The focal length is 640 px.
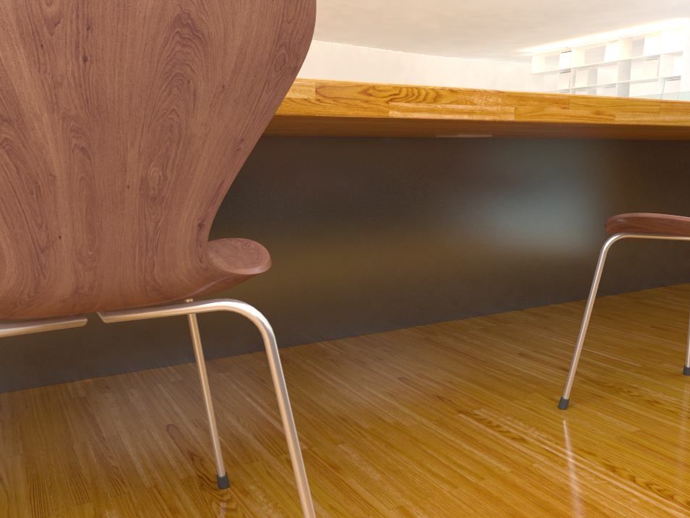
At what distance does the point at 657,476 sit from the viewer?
3.35 ft

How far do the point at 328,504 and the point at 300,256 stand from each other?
85 centimetres

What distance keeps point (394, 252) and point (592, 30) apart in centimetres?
911

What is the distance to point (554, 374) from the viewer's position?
1.50 m

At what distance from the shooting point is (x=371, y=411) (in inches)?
50.5

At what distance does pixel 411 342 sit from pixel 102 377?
0.80 meters

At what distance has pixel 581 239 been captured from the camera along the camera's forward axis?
7.32 feet

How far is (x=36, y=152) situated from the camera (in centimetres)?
49

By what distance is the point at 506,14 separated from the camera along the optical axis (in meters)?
8.83

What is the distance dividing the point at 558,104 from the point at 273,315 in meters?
0.91

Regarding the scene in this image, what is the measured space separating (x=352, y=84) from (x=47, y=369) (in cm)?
99

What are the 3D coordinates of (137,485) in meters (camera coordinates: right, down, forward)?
(-0.32, 0.35, 0.99)

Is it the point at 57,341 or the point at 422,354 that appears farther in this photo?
the point at 422,354

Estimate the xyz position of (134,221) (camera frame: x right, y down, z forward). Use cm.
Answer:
(-18, -3, 55)

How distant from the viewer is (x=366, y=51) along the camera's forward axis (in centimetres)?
1119

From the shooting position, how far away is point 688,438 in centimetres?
116

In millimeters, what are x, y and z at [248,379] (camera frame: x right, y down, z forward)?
(-221, 276, 1468)

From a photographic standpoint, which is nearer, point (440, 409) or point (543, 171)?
point (440, 409)

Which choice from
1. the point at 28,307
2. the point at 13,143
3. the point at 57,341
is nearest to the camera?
the point at 13,143

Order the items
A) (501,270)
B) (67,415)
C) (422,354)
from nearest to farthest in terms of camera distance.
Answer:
(67,415)
(422,354)
(501,270)

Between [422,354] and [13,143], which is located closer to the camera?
[13,143]

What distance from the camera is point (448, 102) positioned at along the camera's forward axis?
3.21 feet

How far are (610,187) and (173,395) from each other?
1.67 m
